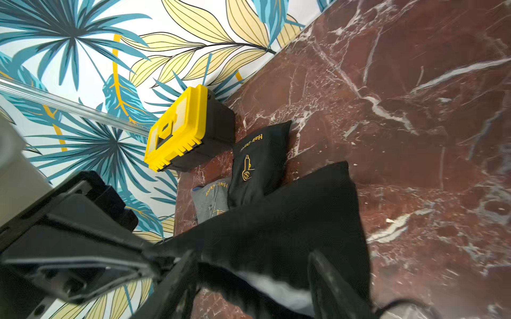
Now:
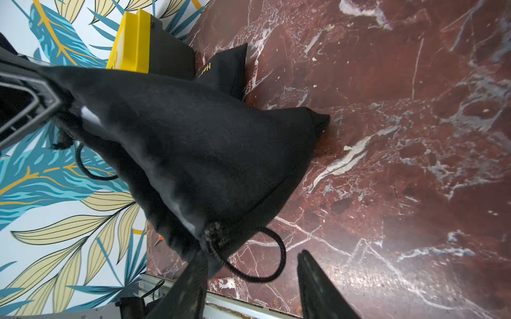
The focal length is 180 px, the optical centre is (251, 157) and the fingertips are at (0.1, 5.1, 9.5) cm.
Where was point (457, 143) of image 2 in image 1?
[483, 231]
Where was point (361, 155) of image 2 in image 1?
[402, 228]
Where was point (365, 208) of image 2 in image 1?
[412, 275]
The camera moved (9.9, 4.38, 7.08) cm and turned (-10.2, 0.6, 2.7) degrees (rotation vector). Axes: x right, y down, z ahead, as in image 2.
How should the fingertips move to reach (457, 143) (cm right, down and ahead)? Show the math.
Match in image 1: (483, 231)
Lens distortion: small, but non-square pixels can throw off triangulation
Depth ≈ 16.8 cm
Right of the camera ≈ 19.4 cm
Down from the camera ≈ -1.2 cm
From the fingertips = (right, down, depth) − fingertips = (19.4, -1.2, 16.8) − (0.1, 5.1, 9.5) = (19.3, -6.3, 7.3) cm
Is that point where the fingertips would close? no
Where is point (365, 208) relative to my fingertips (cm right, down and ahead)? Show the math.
Match in image 1: (412, 275)
Lens distortion: small
With the camera's turn undone = (412, 275) rotated by (10.2, -0.6, -2.7) degrees = (399, 226)
Disparity in x = 399 − 365 = 34 px
Pixels from centre = 399 − 251 = 148 px
Depth = (focal length × move right − pixels from centre × move ahead) / disparity = (180 × 9.9 − 148 × 7.08) / 34 = (1782 − 1047.84) / 34 = 734.16 / 34 = 21.6 cm
Right of the camera ≈ 13.9 cm
Down from the camera ≈ 5.7 cm
From the fingertips = (right, down, depth) − fingertips = (13.9, 5.7, 21.6) − (0.1, 5.1, 9.5) = (13.8, 0.6, 12.1) cm
Is that point where the fingertips would close? no
